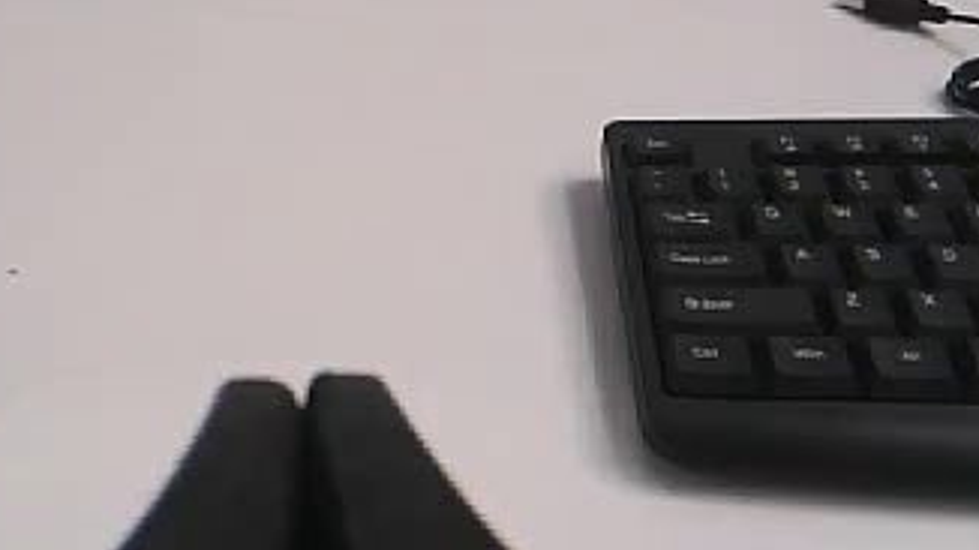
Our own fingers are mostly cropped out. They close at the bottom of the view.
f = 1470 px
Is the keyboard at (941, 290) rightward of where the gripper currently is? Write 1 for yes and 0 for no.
1

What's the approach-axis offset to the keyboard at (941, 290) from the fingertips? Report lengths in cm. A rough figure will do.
24

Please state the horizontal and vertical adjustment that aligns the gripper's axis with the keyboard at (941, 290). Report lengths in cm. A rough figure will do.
16 right; 9 down

